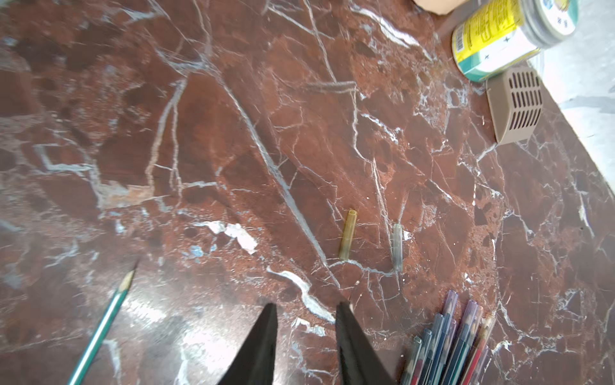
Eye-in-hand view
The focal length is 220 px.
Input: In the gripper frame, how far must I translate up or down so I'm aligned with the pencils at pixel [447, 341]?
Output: down by 6.8 inches
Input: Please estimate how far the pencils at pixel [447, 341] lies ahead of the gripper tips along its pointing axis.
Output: 3.5 inches
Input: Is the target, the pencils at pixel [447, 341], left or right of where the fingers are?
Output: right
